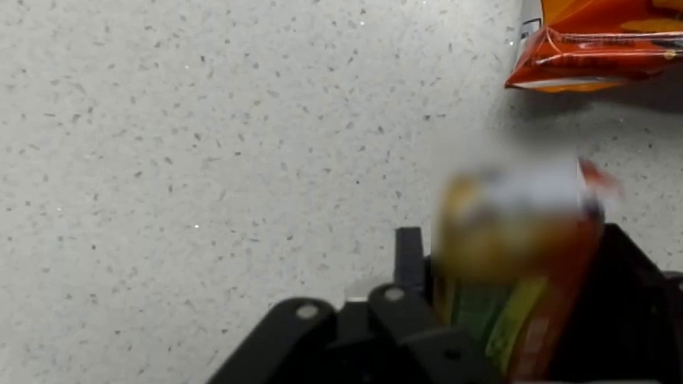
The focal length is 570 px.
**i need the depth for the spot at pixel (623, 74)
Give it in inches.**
7.6 inches.

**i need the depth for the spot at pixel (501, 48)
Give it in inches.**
9.3 inches.

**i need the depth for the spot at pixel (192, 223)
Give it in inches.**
9.8 inches.

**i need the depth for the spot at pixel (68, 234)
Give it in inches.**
10.0 inches.

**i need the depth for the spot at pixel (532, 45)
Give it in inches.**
8.2 inches.

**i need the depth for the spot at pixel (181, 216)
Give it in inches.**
9.8 inches.

